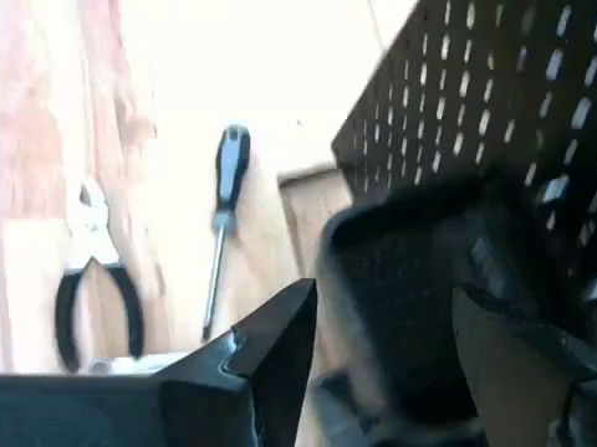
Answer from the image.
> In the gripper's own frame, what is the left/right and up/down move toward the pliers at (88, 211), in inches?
Move the gripper 9.0 in left and 2.0 in down.
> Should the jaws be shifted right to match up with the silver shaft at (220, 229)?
no
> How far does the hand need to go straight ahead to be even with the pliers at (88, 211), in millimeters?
Approximately 217 mm.
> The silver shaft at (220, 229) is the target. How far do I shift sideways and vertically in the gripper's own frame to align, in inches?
Go 5.0 in left and 3.0 in down.
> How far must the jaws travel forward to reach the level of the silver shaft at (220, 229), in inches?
Approximately 9.5 in.
